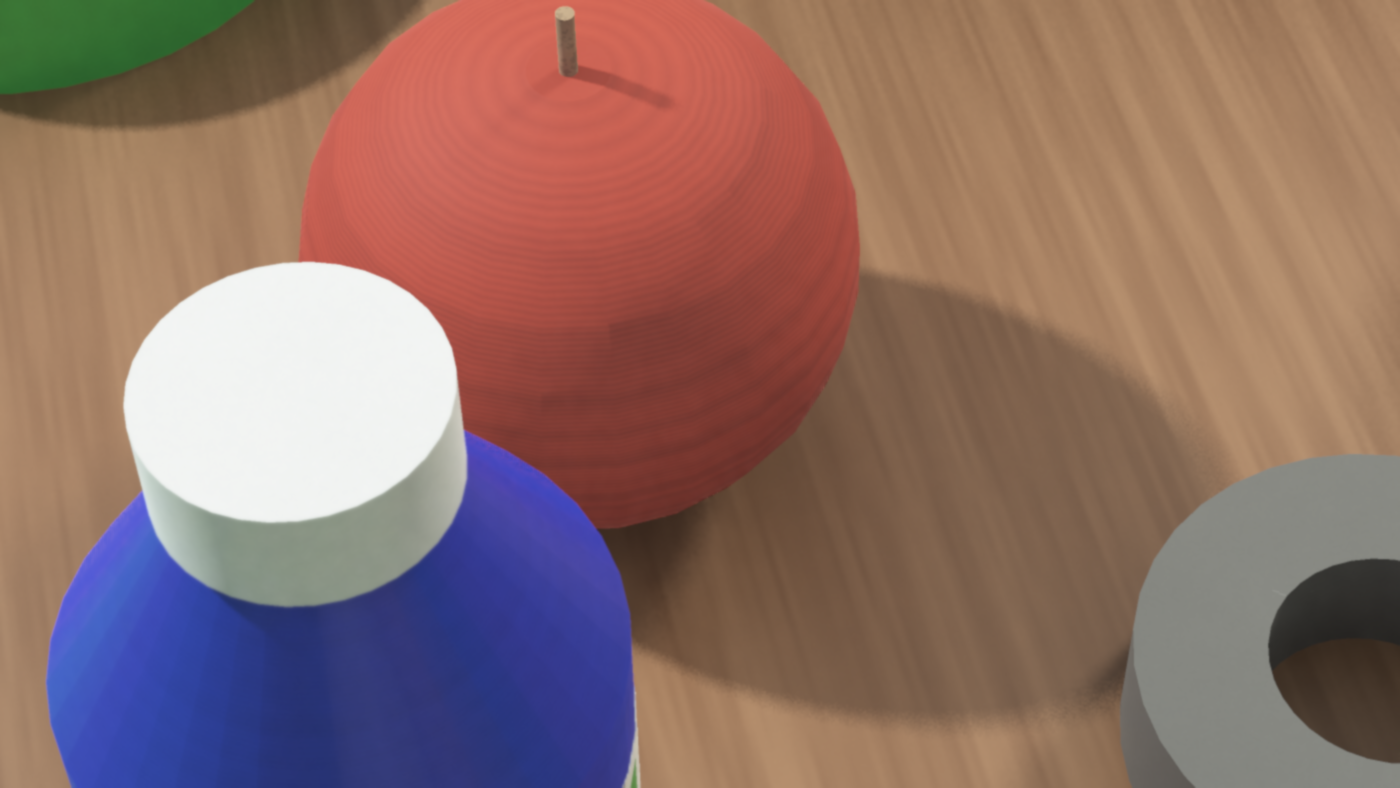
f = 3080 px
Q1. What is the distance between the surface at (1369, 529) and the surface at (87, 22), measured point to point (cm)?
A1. 21.4

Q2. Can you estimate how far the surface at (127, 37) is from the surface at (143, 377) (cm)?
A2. 22.3

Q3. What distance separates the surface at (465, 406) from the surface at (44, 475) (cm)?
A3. 8.3

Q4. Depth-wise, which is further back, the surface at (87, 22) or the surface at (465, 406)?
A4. surface at (87, 22)

